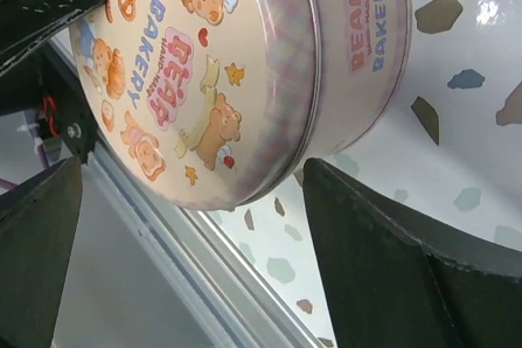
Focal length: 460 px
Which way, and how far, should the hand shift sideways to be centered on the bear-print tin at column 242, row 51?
Right by 15 millimetres
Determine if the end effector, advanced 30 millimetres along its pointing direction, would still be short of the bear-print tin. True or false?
False
